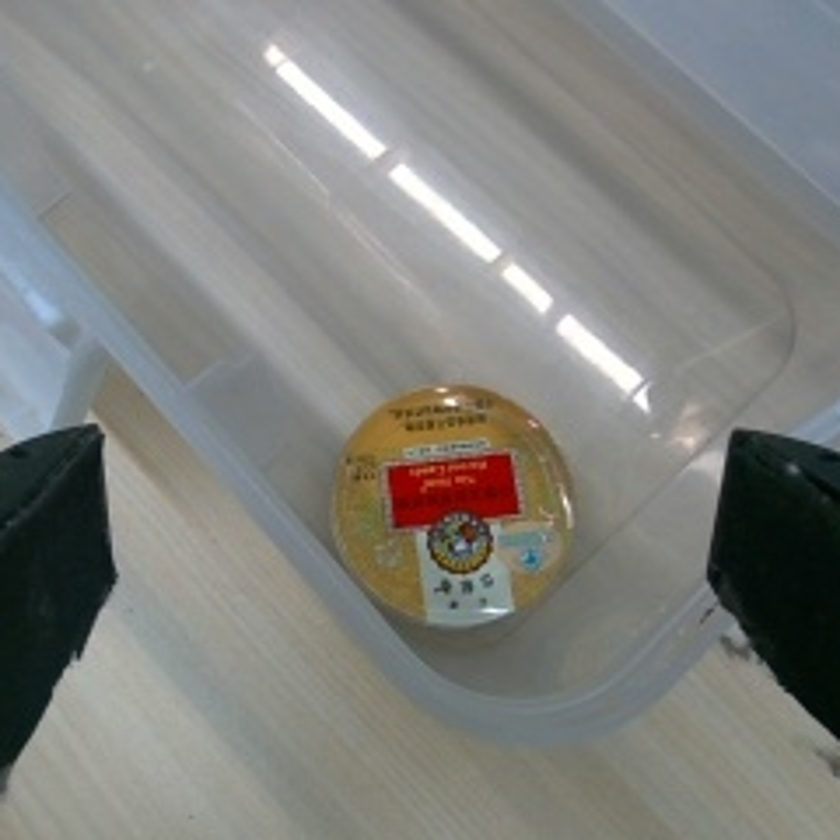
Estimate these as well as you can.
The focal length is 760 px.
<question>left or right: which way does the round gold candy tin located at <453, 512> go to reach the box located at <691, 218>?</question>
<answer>Right</answer>
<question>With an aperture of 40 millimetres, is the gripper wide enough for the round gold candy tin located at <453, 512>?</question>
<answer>No</answer>
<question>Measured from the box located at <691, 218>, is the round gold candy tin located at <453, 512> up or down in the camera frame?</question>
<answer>Down</answer>
